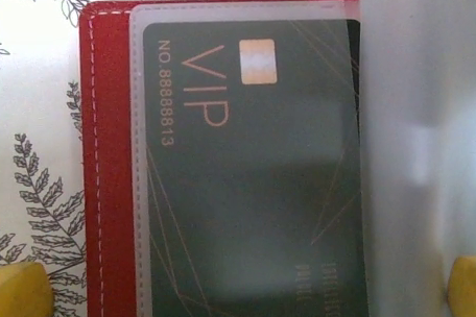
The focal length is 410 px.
Depth aside, aligning with the dark VIP card at pixel (x=247, y=222) needs a move of 0 mm to the left and 10 mm up.
The TCP reaches the card holder at pixel (x=108, y=191) after a tool-frame translation of 33 mm to the left, 17 mm up and 10 mm forward.
Moving straight along its axis, the tool tip reaches the level of the dark VIP card at pixel (x=247, y=222) after 7 mm.
